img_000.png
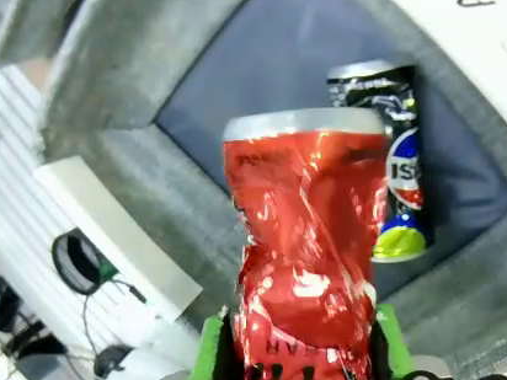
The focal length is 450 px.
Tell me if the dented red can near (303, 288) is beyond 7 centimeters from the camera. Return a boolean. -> true
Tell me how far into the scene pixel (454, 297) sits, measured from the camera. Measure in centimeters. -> 26.0 centimeters
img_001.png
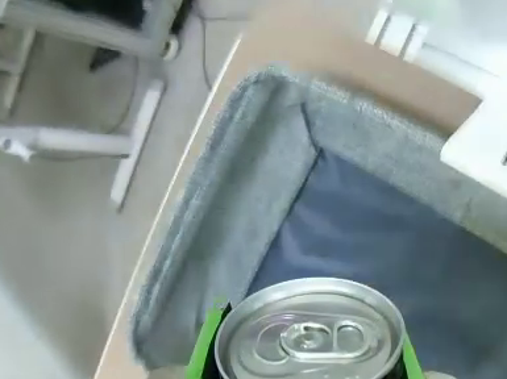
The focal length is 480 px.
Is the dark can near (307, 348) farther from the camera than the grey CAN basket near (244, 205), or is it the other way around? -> the grey CAN basket
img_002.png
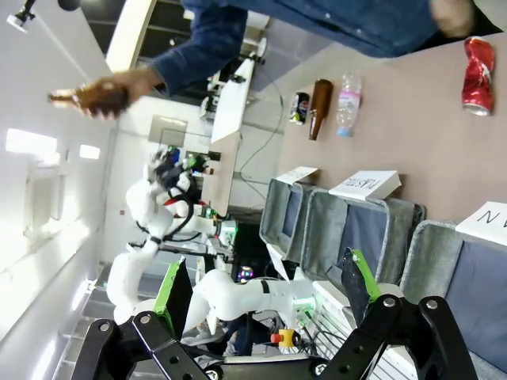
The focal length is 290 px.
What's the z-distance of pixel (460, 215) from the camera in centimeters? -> 39.2 centimeters
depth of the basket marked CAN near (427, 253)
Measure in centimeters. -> 38.7 centimeters
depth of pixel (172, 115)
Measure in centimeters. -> 522.9 centimeters
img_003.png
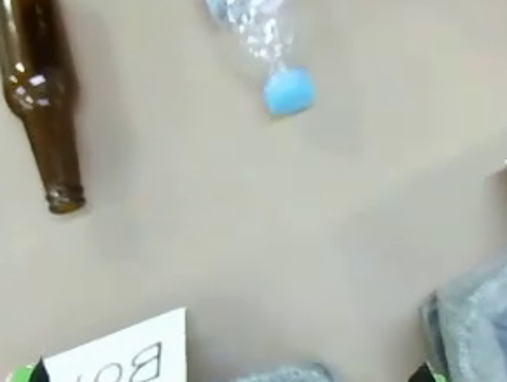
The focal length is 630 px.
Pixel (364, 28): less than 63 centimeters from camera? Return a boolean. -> true
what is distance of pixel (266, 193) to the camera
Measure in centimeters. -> 41.3 centimeters
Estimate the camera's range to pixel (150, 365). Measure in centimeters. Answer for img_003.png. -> 33.6 centimeters
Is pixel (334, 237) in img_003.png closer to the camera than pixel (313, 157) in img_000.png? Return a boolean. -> false
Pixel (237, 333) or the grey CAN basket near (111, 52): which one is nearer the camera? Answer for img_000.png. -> pixel (237, 333)
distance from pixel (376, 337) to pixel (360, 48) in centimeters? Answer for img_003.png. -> 19.5 centimeters
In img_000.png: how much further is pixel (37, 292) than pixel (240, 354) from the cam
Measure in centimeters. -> 59.0 centimeters
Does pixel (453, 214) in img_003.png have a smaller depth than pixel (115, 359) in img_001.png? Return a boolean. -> true
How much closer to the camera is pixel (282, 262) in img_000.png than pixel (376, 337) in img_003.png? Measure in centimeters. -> 26.0 centimeters
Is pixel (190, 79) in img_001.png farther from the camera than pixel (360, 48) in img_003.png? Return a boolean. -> true
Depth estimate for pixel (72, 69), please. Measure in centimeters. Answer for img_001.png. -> 184.7 centimeters
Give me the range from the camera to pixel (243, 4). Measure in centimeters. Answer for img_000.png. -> 27.3 centimeters
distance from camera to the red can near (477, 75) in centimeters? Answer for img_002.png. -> 32.8 centimeters
